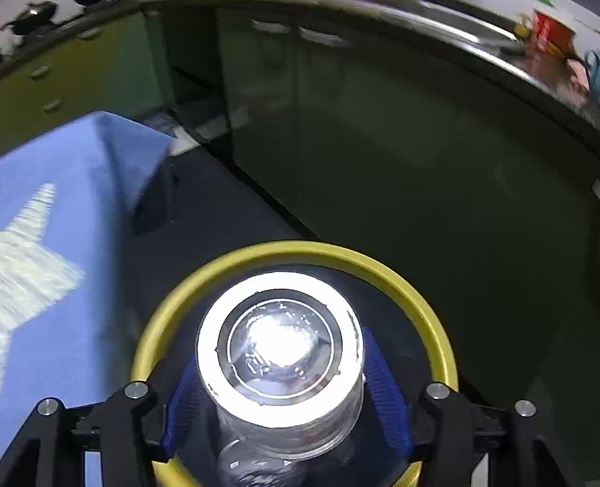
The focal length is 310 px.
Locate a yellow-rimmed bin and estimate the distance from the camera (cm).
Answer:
[288, 249], 25.9 cm

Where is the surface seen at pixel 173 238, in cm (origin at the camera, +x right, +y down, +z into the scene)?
(-47.3, -2.0, 111.2)

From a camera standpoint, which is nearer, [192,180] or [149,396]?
[149,396]

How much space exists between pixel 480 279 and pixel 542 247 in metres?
0.167

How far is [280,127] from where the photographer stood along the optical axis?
0.850 metres

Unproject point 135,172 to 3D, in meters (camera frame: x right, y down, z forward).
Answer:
(-0.207, -0.091, 0.352)

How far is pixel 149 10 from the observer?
109.7 centimetres

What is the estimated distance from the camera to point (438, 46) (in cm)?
37.0

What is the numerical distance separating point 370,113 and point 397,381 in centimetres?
57.7

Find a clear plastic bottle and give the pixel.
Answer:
(283, 352)

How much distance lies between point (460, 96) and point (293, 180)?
61.5 cm

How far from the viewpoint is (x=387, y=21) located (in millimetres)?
408

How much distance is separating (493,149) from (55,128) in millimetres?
1904

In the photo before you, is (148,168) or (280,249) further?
(148,168)

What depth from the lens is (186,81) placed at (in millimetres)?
1212

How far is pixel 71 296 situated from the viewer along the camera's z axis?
0.173 meters

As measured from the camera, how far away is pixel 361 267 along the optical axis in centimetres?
25.2

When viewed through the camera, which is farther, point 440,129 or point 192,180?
point 192,180

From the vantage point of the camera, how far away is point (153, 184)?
1.441 feet
